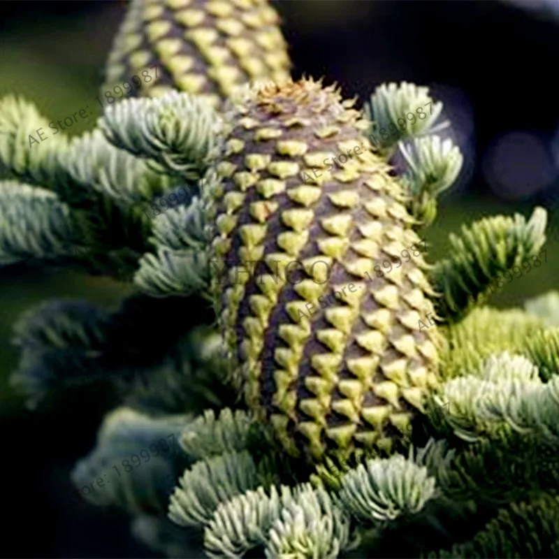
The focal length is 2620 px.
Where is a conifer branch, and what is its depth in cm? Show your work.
Pixel: (166, 132)
Edges: (102, 118), (218, 143)
Span in pixels = sqrt((218 - 102)**2 + (143 - 118)**2) = 119 px
Real span ~ 4.4 cm
Depth = focal length * real span / span in pixels = 2620 * 4.4 / 119 = 96.9 cm
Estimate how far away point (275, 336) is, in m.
0.913
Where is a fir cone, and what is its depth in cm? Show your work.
Pixel: (320, 275)
Edges: (284, 85), (353, 448)
Span in pixels = sqrt((353 - 284)**2 + (448 - 85)**2) = 369 px
Real span ~ 12.9 cm
Depth = focal length * real span / span in pixels = 2620 * 12.9 / 369 = 91.6 cm
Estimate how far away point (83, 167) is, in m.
1.010
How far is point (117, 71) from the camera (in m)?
1.089
